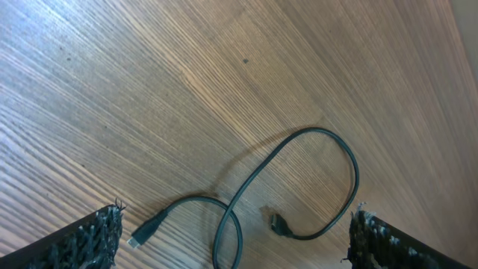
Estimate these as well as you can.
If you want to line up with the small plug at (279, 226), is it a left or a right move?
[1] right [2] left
1
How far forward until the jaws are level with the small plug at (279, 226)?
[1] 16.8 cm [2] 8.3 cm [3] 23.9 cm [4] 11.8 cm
1
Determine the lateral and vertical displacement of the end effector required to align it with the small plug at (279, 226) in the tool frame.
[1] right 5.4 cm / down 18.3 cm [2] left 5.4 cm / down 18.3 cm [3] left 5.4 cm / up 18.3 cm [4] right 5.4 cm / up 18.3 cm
1
